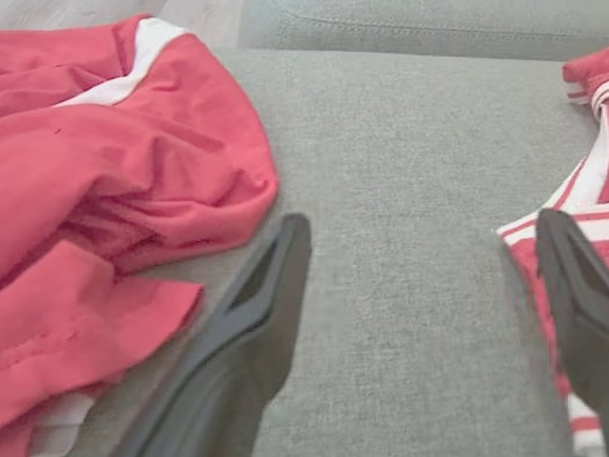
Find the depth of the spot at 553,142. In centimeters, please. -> That's 28.7 cm.
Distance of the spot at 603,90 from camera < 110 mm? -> nope
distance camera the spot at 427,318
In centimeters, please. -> Somewhere near 20.3 cm.
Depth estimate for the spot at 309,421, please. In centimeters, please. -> Approximately 17.9 cm.
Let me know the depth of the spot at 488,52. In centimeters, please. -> Roughly 55.1 cm from the viewpoint.
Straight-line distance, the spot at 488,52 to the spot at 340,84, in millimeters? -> Estimated: 275 mm.
